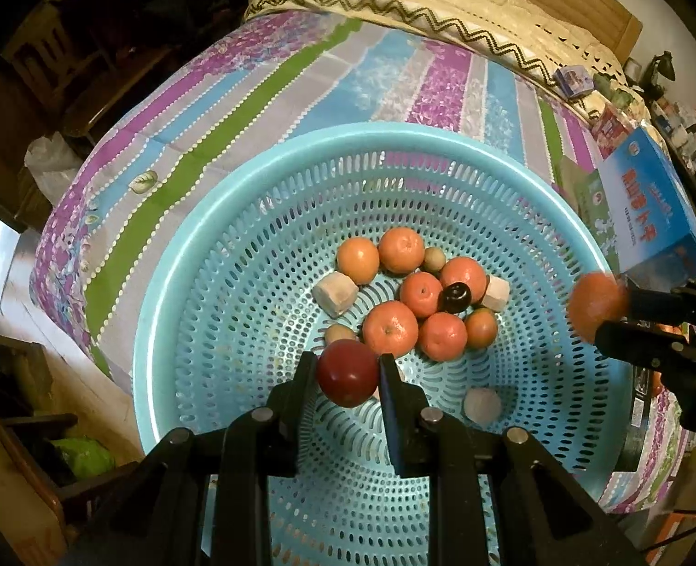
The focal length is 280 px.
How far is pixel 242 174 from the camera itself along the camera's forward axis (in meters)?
0.163

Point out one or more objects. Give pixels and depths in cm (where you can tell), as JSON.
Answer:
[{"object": "blue carton", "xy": [647, 213]}, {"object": "red round fruit", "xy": [348, 379], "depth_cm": 10.4}, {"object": "turquoise perforated basket", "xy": [205, 241], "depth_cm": 15.2}, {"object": "big orange", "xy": [596, 306]}]

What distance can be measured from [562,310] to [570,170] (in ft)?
0.914

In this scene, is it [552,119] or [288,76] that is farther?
[552,119]

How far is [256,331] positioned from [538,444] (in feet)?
0.684

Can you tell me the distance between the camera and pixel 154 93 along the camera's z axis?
1.141 ft

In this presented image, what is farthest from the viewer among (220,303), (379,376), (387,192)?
(387,192)

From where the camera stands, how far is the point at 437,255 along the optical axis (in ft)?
0.827

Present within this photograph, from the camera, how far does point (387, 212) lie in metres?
0.243

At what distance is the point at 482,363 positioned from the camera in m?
0.239

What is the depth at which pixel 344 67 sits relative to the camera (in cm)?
36.2

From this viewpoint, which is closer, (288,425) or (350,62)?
(288,425)

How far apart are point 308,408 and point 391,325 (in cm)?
13.2

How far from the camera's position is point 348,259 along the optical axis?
23.5 cm

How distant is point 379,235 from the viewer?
9.93 inches

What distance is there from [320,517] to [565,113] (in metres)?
0.820

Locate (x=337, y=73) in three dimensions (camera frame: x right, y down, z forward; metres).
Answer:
(-0.017, -0.325, 0.352)

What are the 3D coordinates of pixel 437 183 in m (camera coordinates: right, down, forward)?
(0.076, -0.085, 0.222)
